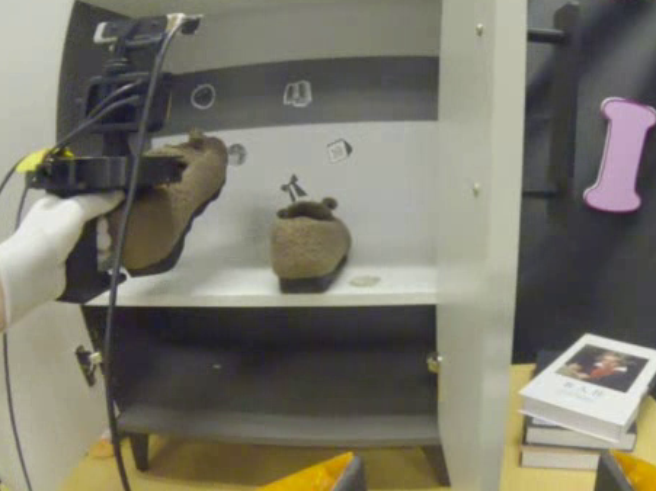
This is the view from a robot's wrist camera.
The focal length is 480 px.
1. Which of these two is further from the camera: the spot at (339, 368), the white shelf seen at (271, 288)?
spot at (339, 368)
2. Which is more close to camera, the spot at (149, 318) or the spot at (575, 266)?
spot at (149, 318)
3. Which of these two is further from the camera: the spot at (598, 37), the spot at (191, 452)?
spot at (598, 37)
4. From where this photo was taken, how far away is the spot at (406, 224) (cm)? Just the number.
73.6
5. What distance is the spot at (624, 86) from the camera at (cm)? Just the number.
81.9
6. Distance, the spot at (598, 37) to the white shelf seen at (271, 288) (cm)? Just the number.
92.8
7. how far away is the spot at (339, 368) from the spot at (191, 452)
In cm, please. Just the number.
29.8
